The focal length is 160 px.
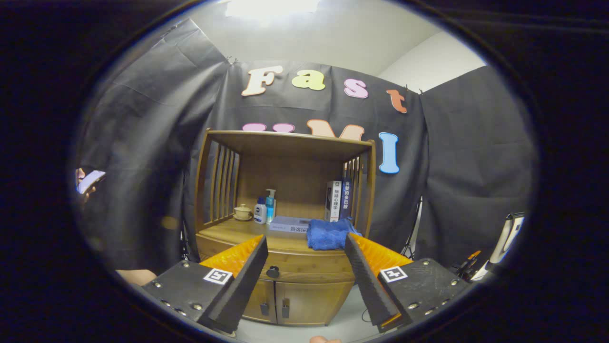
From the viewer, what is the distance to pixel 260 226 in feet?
2.012

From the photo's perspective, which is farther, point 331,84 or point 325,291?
point 331,84

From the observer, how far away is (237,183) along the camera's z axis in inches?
28.85

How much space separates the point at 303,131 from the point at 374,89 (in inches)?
28.83

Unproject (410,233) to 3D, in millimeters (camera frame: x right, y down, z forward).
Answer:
(775, 486, 927)

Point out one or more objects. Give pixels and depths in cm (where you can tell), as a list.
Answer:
- small cup (242, 212): 64.0 cm
- flat pale box (290, 224): 60.0 cm
- phone (88, 182)
- countertop (238, 231): 50.8 cm
- dark round knob (272, 272): 34.4 cm
- wooden cabinet (285, 295)

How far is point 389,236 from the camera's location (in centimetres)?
88.6

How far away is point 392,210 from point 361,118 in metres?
0.708

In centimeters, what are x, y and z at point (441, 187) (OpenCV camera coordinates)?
(90.0, 7.5, 77.2)

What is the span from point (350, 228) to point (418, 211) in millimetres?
832

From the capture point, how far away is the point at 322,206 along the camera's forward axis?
762mm

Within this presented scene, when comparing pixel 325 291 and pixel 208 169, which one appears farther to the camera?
pixel 208 169

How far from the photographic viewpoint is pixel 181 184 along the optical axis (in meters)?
0.688

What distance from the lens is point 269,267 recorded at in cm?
37.7

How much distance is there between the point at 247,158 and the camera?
0.766 metres

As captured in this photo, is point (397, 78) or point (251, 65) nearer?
point (251, 65)

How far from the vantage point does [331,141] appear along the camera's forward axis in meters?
0.468

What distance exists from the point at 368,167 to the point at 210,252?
60.4cm
